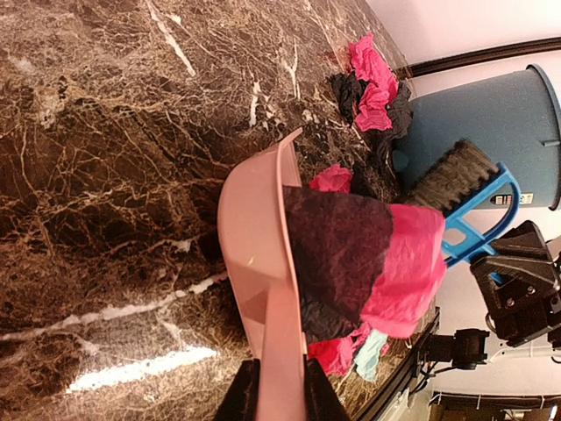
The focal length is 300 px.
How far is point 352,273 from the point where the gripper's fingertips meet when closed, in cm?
5.5

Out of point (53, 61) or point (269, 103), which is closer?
point (53, 61)

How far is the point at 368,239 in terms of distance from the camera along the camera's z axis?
0.13 metres

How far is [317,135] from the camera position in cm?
27.1

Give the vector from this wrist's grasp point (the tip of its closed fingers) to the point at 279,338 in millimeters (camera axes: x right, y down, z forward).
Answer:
(0, -12, 2)

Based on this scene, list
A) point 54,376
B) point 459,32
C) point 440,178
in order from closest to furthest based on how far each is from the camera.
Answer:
point 54,376, point 440,178, point 459,32

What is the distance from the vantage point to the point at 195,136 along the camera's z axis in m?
0.17

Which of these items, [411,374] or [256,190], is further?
[411,374]

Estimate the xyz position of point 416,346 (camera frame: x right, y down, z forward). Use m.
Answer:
(0.287, 0.268, 0.512)

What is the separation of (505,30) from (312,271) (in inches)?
35.84

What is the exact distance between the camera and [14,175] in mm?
89

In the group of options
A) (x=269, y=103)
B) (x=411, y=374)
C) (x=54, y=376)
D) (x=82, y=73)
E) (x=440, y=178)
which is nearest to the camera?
(x=54, y=376)

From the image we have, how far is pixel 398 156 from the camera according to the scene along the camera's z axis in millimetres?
438

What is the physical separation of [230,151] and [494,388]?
3.137 feet

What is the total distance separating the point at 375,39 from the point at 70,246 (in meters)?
0.59

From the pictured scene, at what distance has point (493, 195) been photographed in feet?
1.19

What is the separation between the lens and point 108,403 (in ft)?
0.35

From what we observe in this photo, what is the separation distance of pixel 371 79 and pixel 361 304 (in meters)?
0.34

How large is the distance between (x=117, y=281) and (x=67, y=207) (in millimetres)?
40

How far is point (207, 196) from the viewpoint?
169mm

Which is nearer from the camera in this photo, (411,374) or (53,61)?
(53,61)

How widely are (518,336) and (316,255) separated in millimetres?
207

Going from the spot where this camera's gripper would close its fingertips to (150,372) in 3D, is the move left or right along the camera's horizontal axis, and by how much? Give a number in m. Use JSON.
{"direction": "left", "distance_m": 0.064}

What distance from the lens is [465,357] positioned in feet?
1.56

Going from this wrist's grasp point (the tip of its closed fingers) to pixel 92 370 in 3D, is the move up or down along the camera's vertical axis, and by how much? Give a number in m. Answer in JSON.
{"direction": "down", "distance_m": 0.018}

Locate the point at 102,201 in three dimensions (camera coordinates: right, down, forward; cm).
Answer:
(-7.7, -0.5, 12.1)

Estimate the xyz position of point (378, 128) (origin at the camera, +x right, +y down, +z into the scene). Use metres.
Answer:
(0.130, -0.102, 0.347)
